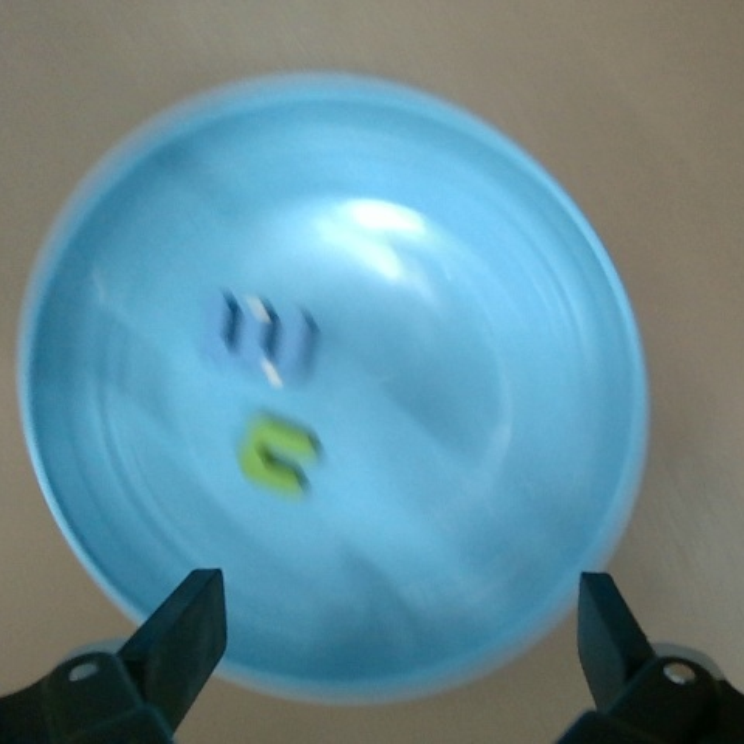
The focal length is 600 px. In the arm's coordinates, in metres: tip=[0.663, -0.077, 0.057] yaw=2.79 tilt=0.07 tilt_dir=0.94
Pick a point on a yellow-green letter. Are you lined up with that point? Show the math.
Yellow-green letter: pixel (256, 456)
Where the gripper would land: (413, 528)
Error right in the picture: about -0.054 m
Error up in the picture: about 0.029 m
Picture right, in the arm's axes = (cos(yaw), sin(yaw)) = (cos(2.79), sin(2.79)) = (-0.939, 0.344)
Picture up, in the arm's axes = (-sin(yaw), cos(yaw)) = (-0.344, -0.939)
Move = error right * picture right + error up * picture up = -0.054 * (-0.939, 0.344) + 0.029 * (-0.344, -0.939) = (0.041, -0.046) m
Goal = tip + move = (0.663, -0.077) + (0.041, -0.046) = (0.704, -0.123) m
Distance to move = sqrt(0.041^2 + (-0.046)^2) = 0.062 m
Lined up (within 0.02 m)? 0.062 >= 0.02, so no
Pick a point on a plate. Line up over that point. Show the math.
Plate: pixel (450, 464)
Where the gripper would land: (413, 528)
Error right in the picture: about 0.014 m
Error up in the picture: about 0.024 m
Picture right, in the arm's axes = (cos(yaw), sin(yaw)) = (cos(2.79), sin(2.79)) = (-0.939, 0.344)
Picture up, in the arm's axes = (-sin(yaw), cos(yaw)) = (-0.344, -0.939)
Move = error right * picture right + error up * picture up = 0.014 * (-0.939, 0.344) + 0.024 * (-0.344, -0.939) = (-0.021, -0.018) m
Goal = tip + move = (0.663, -0.077) + (-0.021, -0.018) = (0.642, -0.095) m
Distance to move = sqrt((-0.021)^2 + (-0.018)^2) = 0.028 m
Already lined up (within 0.02 m)? 0.028 >= 0.02, so no
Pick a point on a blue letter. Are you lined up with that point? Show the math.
Blue letter: pixel (261, 334)
Where the gripper would land: (413, 528)
Error right in the picture: about -0.051 m
Error up in the picture: about 0.071 m
Picture right, in the arm's axes = (cos(yaw), sin(yaw)) = (cos(2.79), sin(2.79)) = (-0.939, 0.344)
Picture up, in the arm's axes = (-sin(yaw), cos(yaw)) = (-0.344, -0.939)
Move = error right * picture right + error up * picture up = -0.051 * (-0.939, 0.344) + 0.071 * (-0.344, -0.939) = (0.023, -0.084) m
Goal = tip + move = (0.663, -0.077) + (0.023, -0.084) = (0.686, -0.161) m
Distance to move = sqrt(0.023^2 + (-0.084)^2) = 0.087 m
Lined up (within 0.02 m)? 0.087 >= 0.02, so no
